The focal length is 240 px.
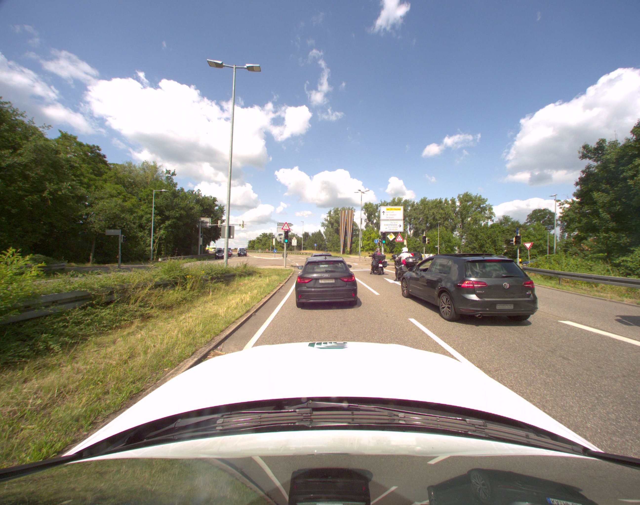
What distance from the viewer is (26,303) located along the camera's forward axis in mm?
3029

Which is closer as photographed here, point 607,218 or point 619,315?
point 619,315

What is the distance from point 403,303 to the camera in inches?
270

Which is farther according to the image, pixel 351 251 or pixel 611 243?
pixel 351 251

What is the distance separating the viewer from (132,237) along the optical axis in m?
26.6

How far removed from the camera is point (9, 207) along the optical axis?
43.1ft

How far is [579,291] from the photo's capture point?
967cm

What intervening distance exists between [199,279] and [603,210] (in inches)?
1062

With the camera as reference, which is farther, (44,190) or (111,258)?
(111,258)

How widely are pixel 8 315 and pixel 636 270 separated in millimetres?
23870

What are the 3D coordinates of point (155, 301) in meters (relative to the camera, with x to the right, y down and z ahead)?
(-3.65, 1.07, 5.17)

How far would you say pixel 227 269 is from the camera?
33.3 feet

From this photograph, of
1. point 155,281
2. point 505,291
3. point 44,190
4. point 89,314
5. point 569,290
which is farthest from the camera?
point 44,190

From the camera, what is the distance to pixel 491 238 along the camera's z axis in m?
75.2

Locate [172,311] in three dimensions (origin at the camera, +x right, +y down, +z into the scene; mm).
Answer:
(-3254, 1277, 5126)

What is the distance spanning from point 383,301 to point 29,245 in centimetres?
2098

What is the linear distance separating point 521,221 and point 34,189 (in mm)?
103492

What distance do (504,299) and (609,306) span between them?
578cm

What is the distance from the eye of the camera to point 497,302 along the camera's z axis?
468 centimetres

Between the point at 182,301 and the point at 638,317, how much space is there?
433 inches

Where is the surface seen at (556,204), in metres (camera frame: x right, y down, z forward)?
(26.26, -5.21, 27.06)

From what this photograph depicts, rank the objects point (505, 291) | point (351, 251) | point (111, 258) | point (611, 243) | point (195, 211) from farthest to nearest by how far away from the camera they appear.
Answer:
1. point (351, 251)
2. point (195, 211)
3. point (111, 258)
4. point (611, 243)
5. point (505, 291)

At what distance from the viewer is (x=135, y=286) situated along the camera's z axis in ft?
16.5
